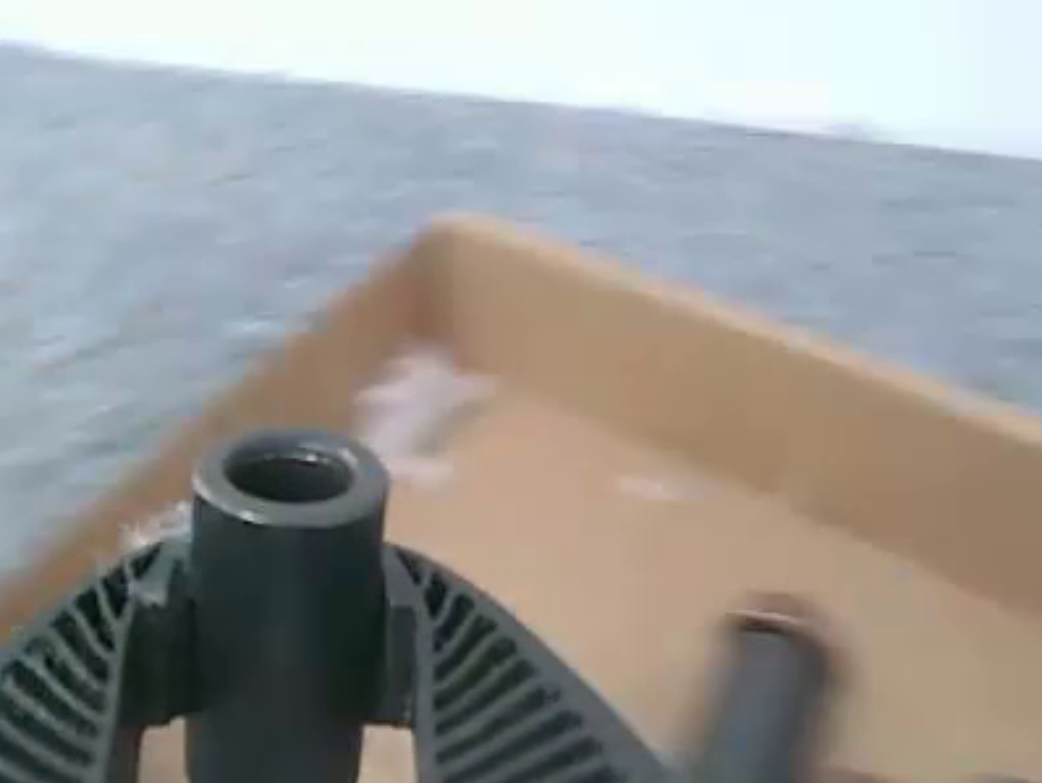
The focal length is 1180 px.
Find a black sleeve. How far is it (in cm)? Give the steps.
Position in the image: (284, 553)
Edges: (191, 627), (382, 631)
Size in pixels = √((382 - 191)² + (631 - 627)²) = 191 px
Physical size ≈ 1.8 cm
Depth = focal length · physical size / size in pixels = 1180 · 1.8 / 191 = 11.1 cm
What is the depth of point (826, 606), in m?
0.224
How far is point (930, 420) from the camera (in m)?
0.213
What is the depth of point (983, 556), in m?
0.219
